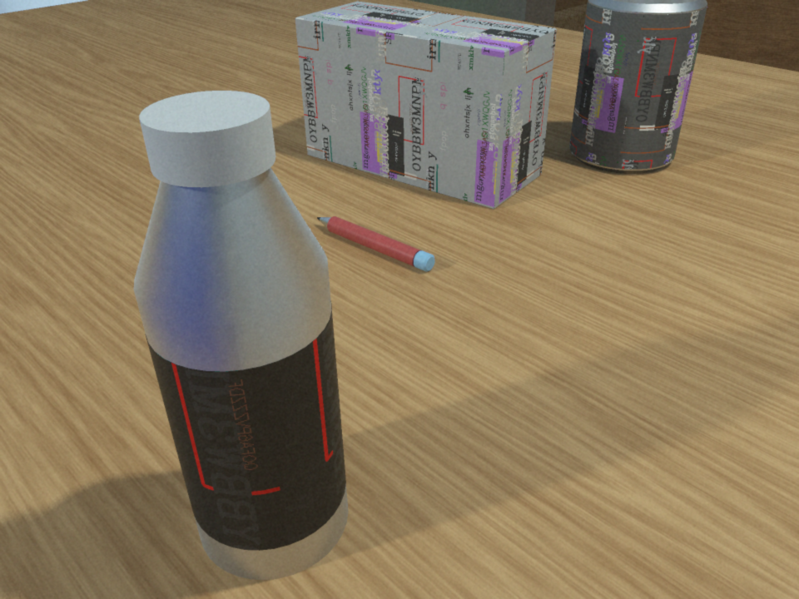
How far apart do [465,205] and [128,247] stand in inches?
8.10

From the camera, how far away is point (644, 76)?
443mm

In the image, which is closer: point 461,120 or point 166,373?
point 166,373

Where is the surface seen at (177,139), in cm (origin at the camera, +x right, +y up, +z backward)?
(-4.9, 3.5, -15.4)

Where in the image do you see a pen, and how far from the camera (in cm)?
(379, 243), 39.1 cm

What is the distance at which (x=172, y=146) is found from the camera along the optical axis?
0.155m

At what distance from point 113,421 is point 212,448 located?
11.4 centimetres

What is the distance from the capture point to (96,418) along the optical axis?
287 millimetres

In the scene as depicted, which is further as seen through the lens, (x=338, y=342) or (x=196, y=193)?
(x=338, y=342)

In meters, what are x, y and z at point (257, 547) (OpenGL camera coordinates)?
(-0.043, -0.076, -0.214)

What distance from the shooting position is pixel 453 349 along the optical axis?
0.322 meters

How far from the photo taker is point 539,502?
0.814 ft

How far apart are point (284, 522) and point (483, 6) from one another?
233.1 cm

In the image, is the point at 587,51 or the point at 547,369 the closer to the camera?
the point at 547,369

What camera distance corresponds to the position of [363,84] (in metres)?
0.457

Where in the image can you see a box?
[427,97]

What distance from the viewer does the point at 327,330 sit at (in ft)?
0.634

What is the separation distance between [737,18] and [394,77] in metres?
3.168

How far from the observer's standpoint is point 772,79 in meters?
0.661
